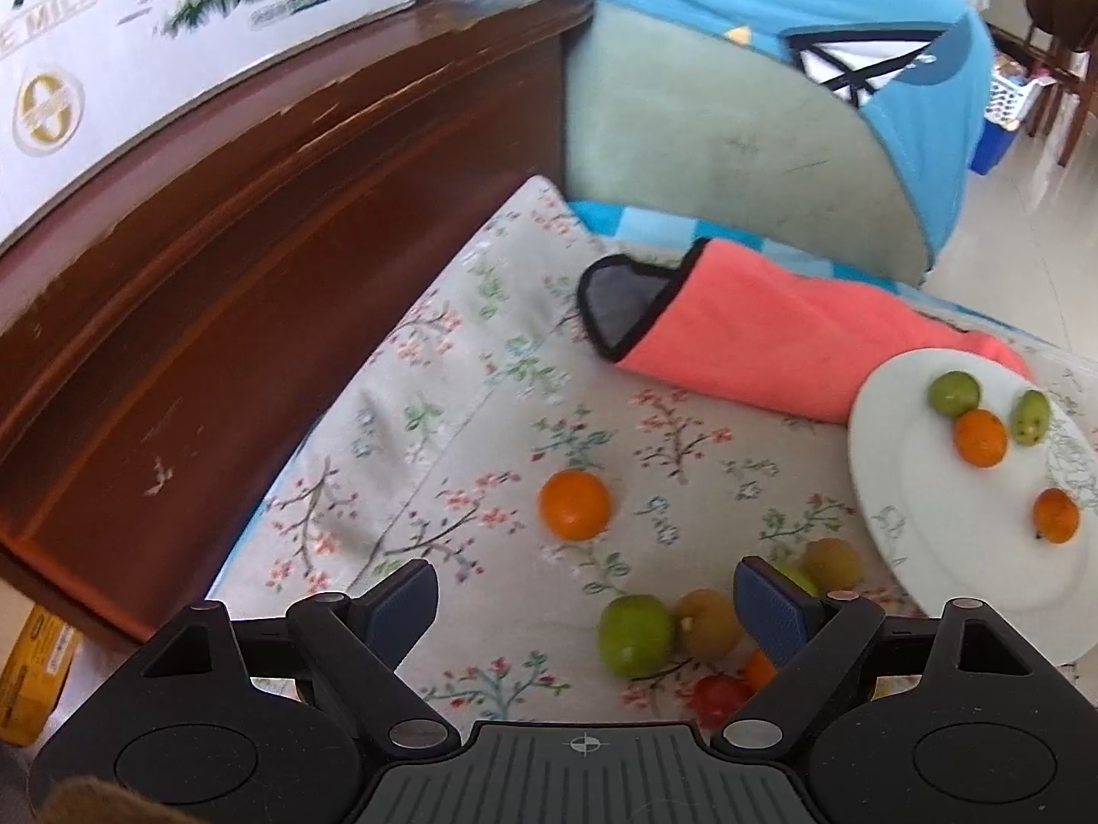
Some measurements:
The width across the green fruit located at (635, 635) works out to 2.9 cm.
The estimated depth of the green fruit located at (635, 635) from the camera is 20.4 cm.
